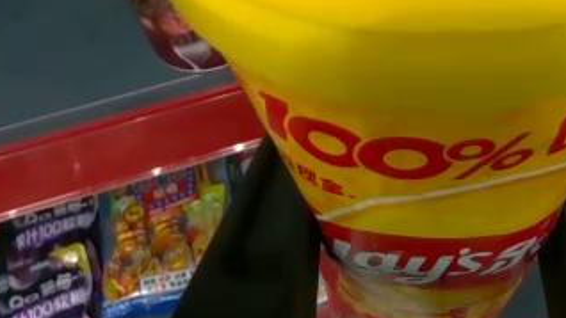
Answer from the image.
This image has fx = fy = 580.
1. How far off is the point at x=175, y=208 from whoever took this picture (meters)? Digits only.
0.717
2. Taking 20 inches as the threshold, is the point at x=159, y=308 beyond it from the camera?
yes
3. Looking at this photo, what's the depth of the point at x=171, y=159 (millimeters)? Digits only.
329
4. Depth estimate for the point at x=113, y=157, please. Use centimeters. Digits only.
32.4
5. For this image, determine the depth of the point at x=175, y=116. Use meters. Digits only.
0.315
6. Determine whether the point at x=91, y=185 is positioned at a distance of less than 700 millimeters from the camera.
yes
